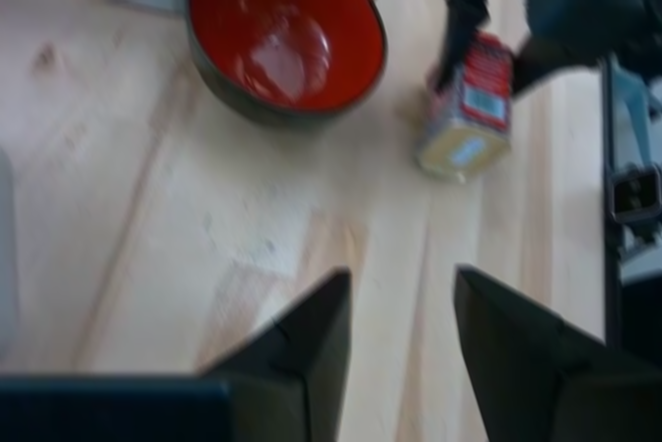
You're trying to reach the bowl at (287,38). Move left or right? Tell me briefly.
Left.
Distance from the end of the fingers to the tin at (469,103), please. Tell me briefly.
I estimate 19.2cm.
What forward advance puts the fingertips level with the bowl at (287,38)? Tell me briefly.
Roughly 19.4cm.
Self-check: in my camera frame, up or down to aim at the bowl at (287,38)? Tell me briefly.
In the picture, up.
